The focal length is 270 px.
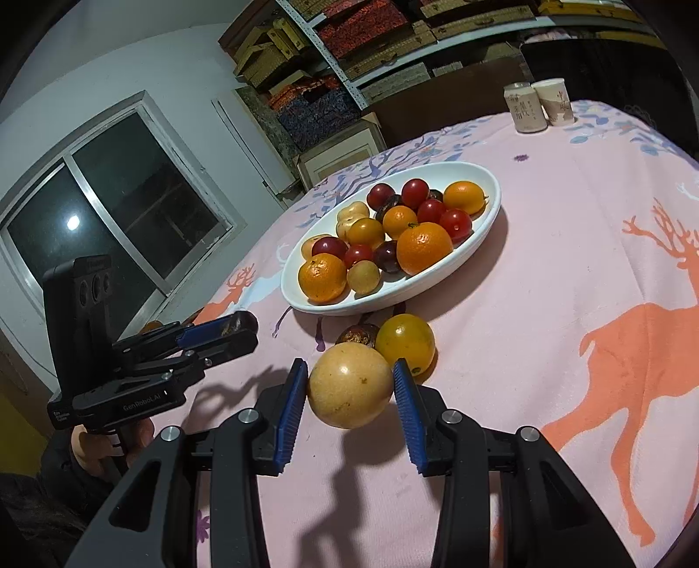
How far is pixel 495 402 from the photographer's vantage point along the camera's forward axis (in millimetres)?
119

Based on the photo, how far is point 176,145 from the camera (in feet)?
3.645

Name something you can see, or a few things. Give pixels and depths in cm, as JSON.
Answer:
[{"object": "yellow fruit", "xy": [350, 384], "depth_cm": 10.3}]

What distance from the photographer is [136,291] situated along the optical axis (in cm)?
104.7

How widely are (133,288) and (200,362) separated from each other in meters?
1.345

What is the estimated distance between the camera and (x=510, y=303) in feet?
0.518

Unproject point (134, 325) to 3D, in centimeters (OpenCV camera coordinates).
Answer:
(-110.5, 14.0, 103.5)

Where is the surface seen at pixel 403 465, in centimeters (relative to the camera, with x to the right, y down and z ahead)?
(2.8, 9.0, 12.3)

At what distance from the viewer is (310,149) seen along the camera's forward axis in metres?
1.553

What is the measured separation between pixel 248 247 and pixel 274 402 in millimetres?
1552

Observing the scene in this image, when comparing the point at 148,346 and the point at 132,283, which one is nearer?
the point at 148,346

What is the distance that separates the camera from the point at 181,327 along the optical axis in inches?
7.87

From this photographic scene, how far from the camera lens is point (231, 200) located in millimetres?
1382

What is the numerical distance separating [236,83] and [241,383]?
197.2 cm

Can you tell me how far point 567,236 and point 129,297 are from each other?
1.554 meters

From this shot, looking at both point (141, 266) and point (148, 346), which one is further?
point (141, 266)

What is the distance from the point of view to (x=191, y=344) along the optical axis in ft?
0.617

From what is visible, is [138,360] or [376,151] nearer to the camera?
[138,360]
